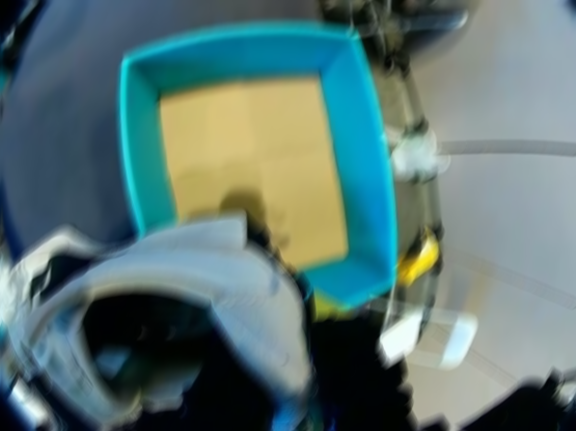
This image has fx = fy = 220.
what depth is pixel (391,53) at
1092 mm

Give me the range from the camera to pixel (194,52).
194 mm

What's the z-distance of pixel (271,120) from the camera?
336 mm

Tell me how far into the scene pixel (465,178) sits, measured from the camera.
1039 mm

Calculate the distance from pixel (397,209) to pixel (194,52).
1483 mm

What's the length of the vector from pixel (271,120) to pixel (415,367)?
2354 mm

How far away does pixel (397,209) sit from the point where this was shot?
1384 mm

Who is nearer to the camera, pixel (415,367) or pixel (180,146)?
pixel (180,146)

